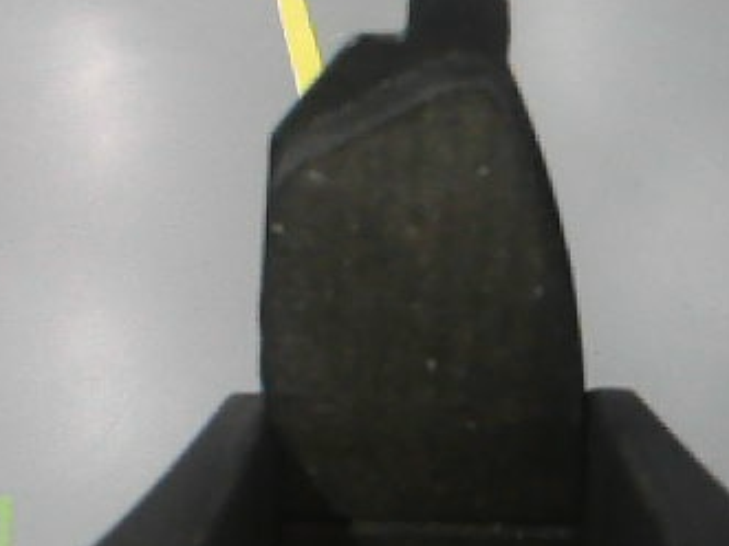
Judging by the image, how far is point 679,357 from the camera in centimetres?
146.2

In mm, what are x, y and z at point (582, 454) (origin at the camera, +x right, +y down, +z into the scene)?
(23, 19, 117)

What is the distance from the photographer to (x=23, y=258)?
1696 millimetres

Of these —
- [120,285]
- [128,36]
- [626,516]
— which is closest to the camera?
[626,516]

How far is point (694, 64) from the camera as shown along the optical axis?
2.00m

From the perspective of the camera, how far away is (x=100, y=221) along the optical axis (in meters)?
1.75

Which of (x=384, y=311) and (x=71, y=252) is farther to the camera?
(x=71, y=252)

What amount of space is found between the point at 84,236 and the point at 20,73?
1.779 feet

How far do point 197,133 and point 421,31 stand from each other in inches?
72.12

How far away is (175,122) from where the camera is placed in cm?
195.2

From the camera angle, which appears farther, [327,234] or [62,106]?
[62,106]

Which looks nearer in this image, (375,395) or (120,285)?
(375,395)

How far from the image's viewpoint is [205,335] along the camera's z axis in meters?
1.55

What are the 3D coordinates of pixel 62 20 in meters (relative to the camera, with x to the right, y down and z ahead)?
(-0.618, -0.519, 2.251)

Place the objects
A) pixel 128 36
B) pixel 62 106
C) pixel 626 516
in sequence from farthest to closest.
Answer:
pixel 128 36
pixel 62 106
pixel 626 516

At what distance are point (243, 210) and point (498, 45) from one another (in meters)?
1.65

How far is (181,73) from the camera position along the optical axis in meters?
2.07

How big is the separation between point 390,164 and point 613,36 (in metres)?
2.09

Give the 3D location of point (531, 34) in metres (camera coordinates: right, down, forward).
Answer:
(0.331, -0.472, 2.107)

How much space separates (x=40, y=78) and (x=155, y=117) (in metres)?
0.29

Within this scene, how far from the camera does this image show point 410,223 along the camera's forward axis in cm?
11.4

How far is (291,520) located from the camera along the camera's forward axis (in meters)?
0.12

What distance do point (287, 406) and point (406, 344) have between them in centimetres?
1.4
